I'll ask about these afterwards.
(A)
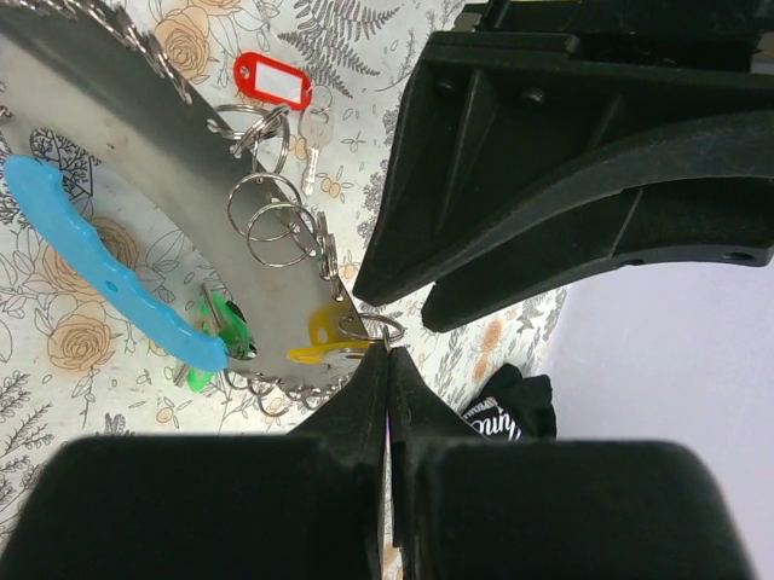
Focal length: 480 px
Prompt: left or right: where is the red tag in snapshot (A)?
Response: left

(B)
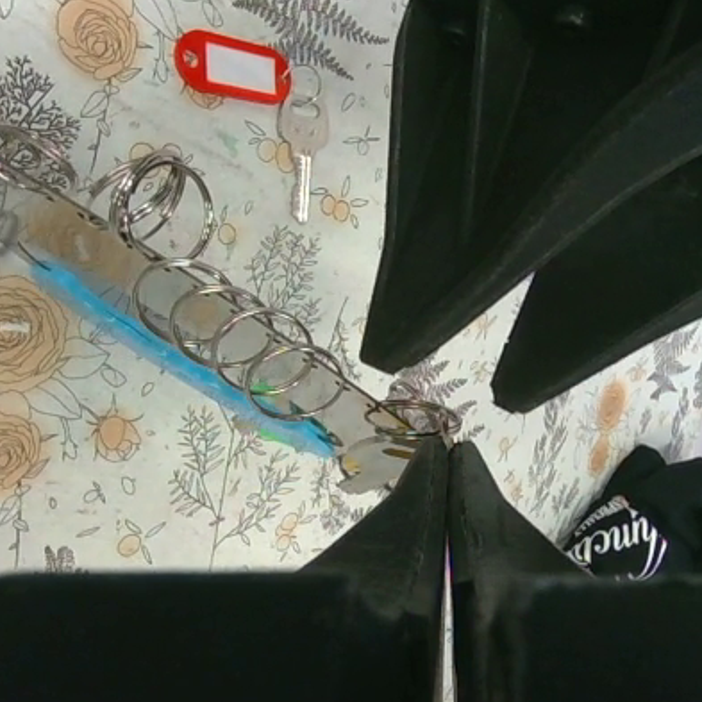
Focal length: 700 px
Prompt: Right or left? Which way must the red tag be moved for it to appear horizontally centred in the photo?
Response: right

